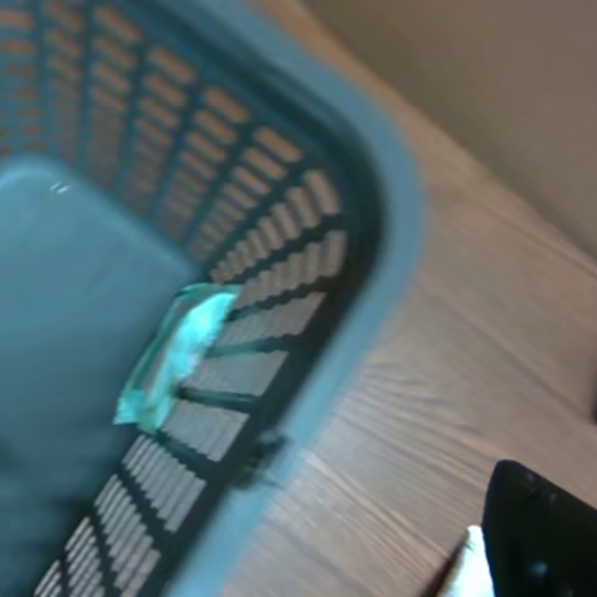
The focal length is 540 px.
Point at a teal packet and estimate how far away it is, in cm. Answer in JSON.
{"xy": [176, 355], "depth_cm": 40.4}
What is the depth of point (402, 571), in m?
0.51
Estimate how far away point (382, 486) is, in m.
0.52
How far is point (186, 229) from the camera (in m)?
0.44
